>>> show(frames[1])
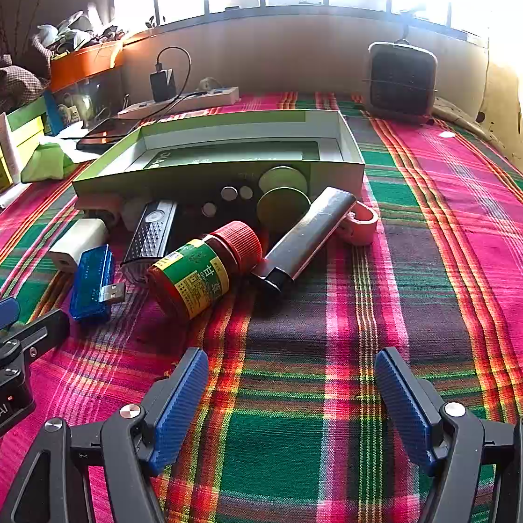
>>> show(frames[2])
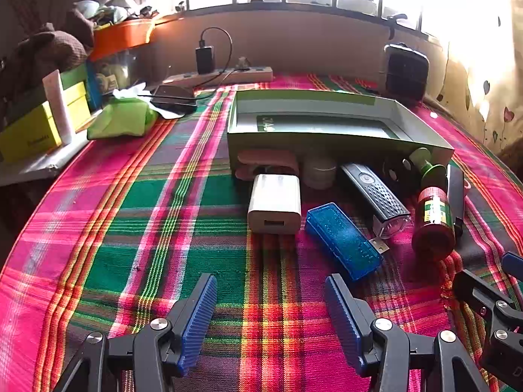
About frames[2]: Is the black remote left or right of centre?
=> Right
